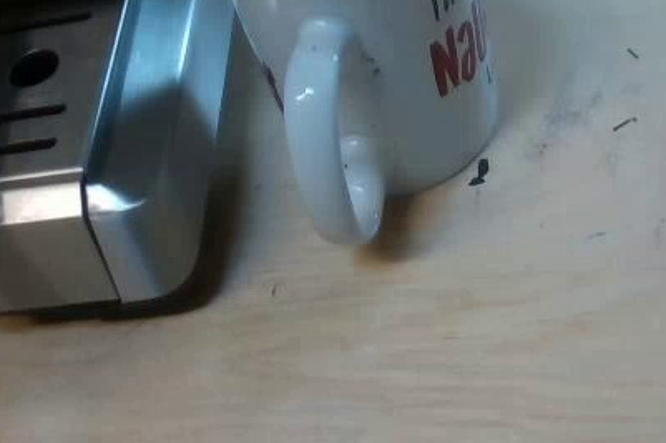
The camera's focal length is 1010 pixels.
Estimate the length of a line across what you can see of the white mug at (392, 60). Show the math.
Physical size ≈ 7.4 cm
Opposite edges: (270, 81), (486, 44)
Size in the image = √((486 − 270)² + (81 − 44)²) = 219 px
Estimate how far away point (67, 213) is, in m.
0.324
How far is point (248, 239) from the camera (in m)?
0.376
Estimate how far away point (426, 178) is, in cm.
36.8
